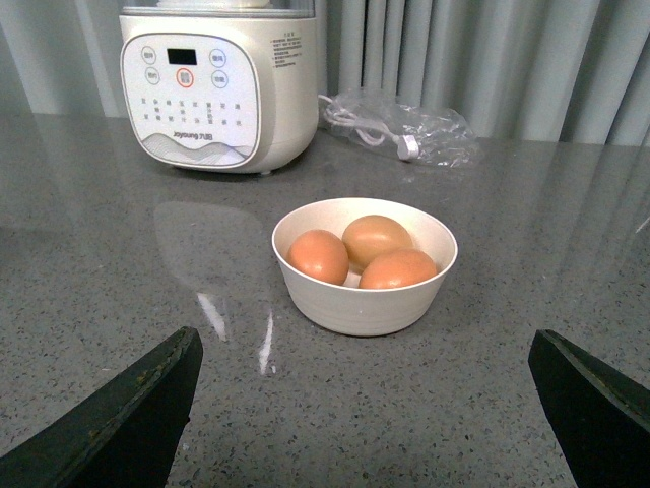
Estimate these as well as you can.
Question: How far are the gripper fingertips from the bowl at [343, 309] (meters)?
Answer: 0.13

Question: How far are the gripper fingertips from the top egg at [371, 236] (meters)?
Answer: 0.18

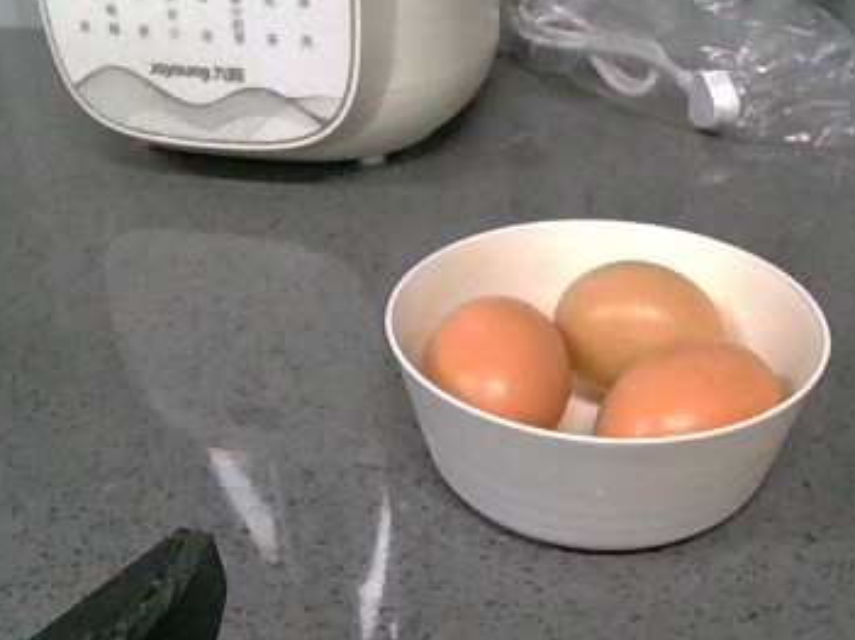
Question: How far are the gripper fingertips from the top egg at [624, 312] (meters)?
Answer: 0.18

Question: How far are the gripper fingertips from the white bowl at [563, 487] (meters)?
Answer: 0.13

